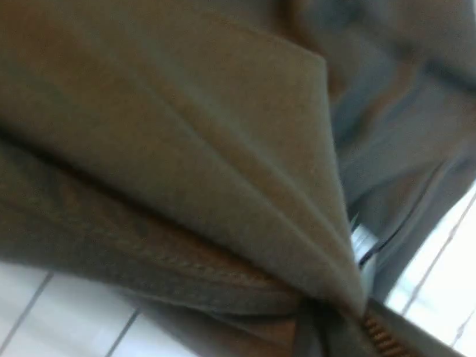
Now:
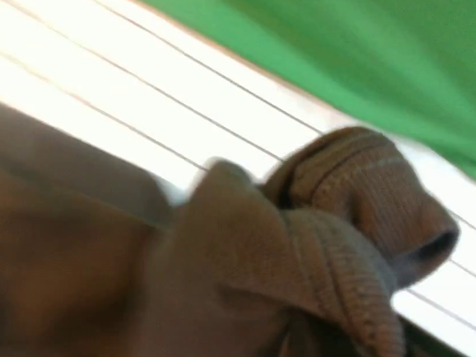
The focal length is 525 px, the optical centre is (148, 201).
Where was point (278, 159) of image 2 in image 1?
out of view
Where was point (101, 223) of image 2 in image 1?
out of view
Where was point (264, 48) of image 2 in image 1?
out of view
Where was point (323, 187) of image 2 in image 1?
moved
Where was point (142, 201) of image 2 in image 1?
out of view
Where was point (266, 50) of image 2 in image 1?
out of view
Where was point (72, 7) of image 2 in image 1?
out of view
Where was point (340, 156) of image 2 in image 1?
moved
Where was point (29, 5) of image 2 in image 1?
out of view
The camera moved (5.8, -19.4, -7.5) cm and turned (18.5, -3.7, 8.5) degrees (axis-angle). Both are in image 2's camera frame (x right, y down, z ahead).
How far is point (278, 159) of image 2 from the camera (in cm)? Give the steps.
Match in image 1: out of view, so can't triangulate
Estimated depth ~ 41.2 cm
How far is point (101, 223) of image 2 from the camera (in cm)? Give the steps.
Match in image 1: out of view, so can't triangulate
Estimated depth ~ 33.6 cm
